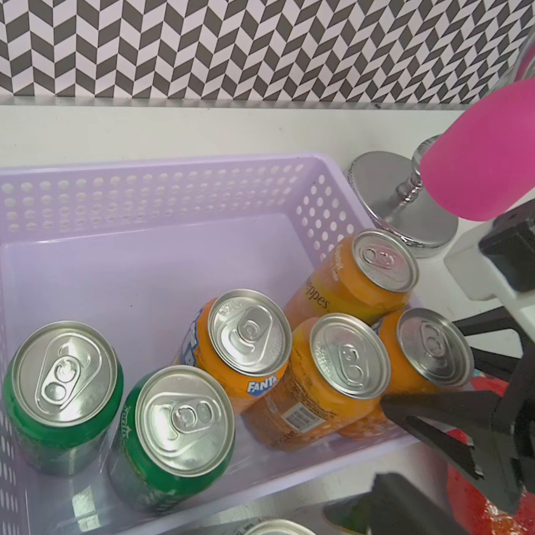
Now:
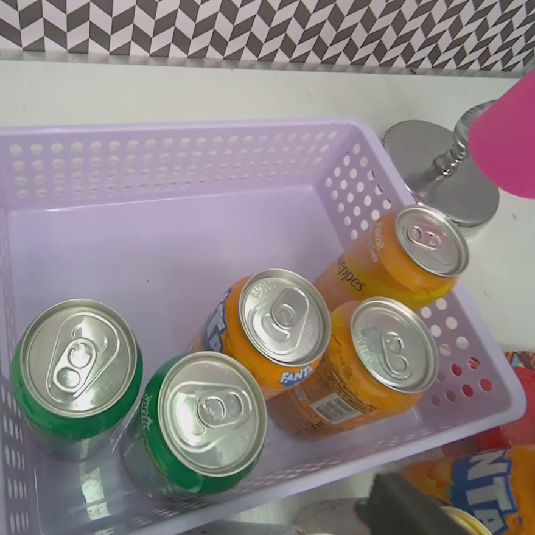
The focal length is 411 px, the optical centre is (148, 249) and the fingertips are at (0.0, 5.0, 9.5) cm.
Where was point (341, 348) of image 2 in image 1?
[302, 360]
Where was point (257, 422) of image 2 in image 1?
[226, 427]
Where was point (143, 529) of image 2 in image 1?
[125, 532]
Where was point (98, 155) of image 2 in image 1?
[83, 191]
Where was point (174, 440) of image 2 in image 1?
[151, 446]
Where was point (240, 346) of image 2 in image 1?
[210, 359]
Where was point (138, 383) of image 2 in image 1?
[119, 396]
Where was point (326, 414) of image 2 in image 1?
[295, 423]
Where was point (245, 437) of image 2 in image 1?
[215, 441]
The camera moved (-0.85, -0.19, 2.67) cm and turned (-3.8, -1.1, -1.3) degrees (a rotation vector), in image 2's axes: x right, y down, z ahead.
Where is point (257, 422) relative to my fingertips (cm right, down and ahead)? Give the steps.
Same point in image 1: (226, 427)
Lens distortion: small
With the camera's turn undone = (226, 427) rotated by (3.8, 1.1, 1.3) degrees = (228, 398)
Disparity in x = 228 - 257 = -29 px
Pixels from centre = 228 - 148 = 80 px
Depth = (focal length * move right - pixels from centre * move ahead) / disparity = (411 * (-0.85) - 80 * 2.67) / (-29) = (-349.35 - 213.6) / (-29) = -562.95 / (-29) = 19.4 cm
Right of the camera ~ 5.1 cm
Down from the camera ~ 7.6 cm
From the fingertips = (right, down, depth) - fingertips = (5.1, 7.6, 19.4) - (0.0, 5.0, 9.5) = (5.1, 2.6, 9.9) cm
Between the fingers? no
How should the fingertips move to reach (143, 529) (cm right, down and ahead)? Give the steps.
Same point in image 1: (125, 532)
Lens distortion: small
With the camera's turn undone = (125, 532) rotated by (3.8, 1.1, 1.3) degrees = (128, 493)
Disparity in y = 493 - 529 = -36 px
Pixels from centre = 493 - 249 = 244 px
Depth = (focal length * move down - pixels from centre * move ahead) / disparity = (411 * (-0.19) - 244 * 2.67) / (-36) = (-78.09 - 651.48) / (-36) = -729.57 / (-36) = 20.3 cm
Right of the camera ~ -0.3 cm
Down from the camera ~ 13.0 cm
From the fingertips = (right, down, depth) - fingertips = (-0.3, 13.0, 20.3) - (0.0, 5.0, 9.5) = (-0.3, 8.0, 10.8) cm
Between the fingers? no
